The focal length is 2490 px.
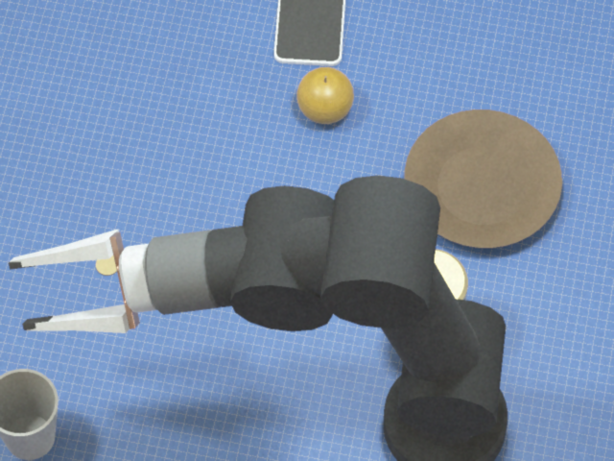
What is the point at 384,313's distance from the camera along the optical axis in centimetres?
220.1

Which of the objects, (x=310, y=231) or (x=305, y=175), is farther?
(x=305, y=175)

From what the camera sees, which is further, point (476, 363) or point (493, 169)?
point (493, 169)

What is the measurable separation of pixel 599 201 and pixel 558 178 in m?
0.052

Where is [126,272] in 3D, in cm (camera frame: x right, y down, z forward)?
(-17.0, 3.9, 233.2)

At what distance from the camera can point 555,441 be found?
2529 millimetres

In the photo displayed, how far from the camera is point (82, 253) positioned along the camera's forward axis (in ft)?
7.683

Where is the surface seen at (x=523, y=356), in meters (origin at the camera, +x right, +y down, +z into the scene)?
(0.224, 0.130, 2.572)

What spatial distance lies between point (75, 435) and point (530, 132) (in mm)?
587

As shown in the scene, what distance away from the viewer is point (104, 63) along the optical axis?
2735mm

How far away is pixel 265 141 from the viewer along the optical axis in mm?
2690

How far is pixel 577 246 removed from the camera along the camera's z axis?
263.2cm

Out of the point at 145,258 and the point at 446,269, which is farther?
the point at 446,269

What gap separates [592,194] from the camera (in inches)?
104.75

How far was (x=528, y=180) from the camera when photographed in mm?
2663

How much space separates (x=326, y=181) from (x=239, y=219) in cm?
10.4

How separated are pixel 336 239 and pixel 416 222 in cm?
7.3
